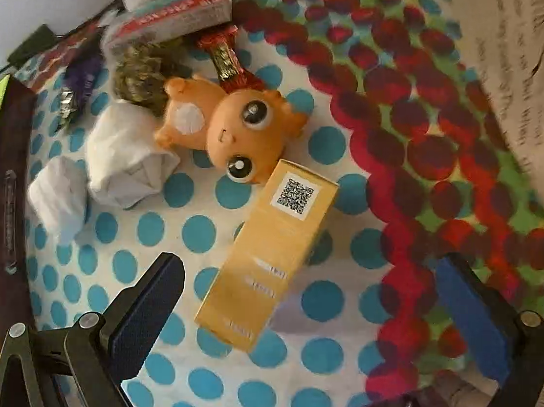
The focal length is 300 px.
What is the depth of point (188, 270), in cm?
17.1
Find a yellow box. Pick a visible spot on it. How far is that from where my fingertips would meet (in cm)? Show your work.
Where the fingertips would meet: at (313, 251), depth ≈ 12.9 cm
Yellow box: at (277, 237), depth ≈ 12.5 cm
Forward = object depth - fingertip depth = 12.5 - 12.9 = -0.4 cm
Right of the fingertips ≈ -1.5 cm
Down from the fingertips ≈ -0.8 cm
Distance = √(forward² + right² + down²) = √((-0.4)² + (-1.5)² + (-0.8)²) = 1.7 cm
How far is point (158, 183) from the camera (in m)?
0.18
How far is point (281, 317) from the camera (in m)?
0.16
